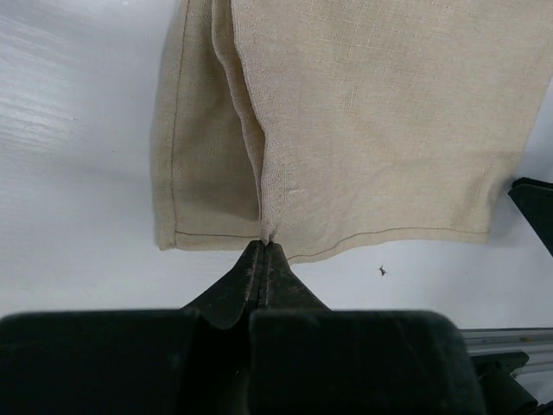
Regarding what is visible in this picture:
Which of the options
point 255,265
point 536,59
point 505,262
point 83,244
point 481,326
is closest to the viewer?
point 255,265

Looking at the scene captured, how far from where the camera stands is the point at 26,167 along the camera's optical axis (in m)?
0.156

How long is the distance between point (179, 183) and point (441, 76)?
0.568ft

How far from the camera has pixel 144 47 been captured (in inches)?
5.92

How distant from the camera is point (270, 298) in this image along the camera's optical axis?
0.085 meters

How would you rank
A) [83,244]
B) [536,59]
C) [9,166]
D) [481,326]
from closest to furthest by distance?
[9,166], [83,244], [536,59], [481,326]

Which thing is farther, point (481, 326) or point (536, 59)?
point (481, 326)

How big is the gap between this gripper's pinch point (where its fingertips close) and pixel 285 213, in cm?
5.5

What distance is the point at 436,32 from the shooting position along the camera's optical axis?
0.632 feet

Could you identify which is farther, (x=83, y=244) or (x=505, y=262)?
(x=505, y=262)

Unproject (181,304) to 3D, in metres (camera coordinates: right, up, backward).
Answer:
(-0.066, -0.062, -0.228)

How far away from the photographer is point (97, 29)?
5.56 inches

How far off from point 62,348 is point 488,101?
0.911 ft

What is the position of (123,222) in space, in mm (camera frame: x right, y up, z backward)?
(-86, -6, -186)

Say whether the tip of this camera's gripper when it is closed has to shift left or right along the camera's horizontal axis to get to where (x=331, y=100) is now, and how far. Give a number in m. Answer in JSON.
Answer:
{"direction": "right", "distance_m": 0.035}

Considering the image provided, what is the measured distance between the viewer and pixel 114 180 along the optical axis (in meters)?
0.173

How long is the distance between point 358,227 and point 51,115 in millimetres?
197

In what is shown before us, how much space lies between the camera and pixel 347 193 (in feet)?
0.740

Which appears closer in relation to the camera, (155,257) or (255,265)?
(255,265)

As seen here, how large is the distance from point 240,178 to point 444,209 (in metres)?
0.177

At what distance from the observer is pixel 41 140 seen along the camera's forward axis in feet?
0.501

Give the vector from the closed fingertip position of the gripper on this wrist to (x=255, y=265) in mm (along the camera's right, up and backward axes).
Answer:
(-2, -1, 38)

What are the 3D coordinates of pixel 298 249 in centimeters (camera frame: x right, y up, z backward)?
(1.3, -2.5, -22.9)

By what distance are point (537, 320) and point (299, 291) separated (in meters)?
0.545

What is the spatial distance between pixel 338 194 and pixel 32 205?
0.557ft

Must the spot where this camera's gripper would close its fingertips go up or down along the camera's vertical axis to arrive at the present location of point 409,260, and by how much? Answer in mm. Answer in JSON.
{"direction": "down", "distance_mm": 26}

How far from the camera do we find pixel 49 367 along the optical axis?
0.031 m
